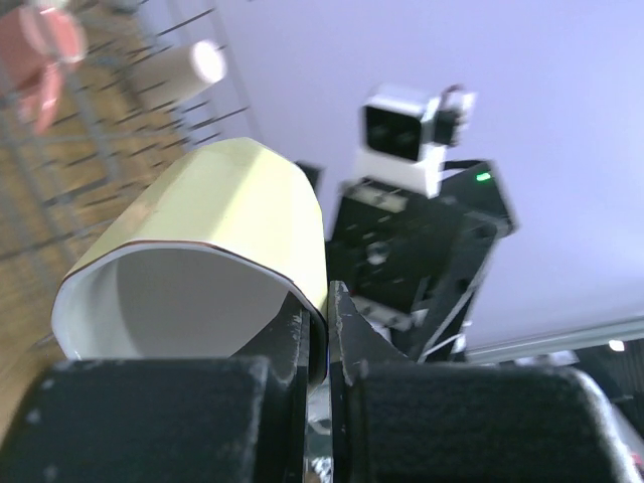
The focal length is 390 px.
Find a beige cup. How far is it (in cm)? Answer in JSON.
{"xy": [191, 272], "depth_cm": 15.8}
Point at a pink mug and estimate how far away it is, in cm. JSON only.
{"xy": [30, 64], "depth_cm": 35.2}
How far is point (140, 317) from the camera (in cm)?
14.4
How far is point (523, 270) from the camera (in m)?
0.734
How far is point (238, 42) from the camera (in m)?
0.696
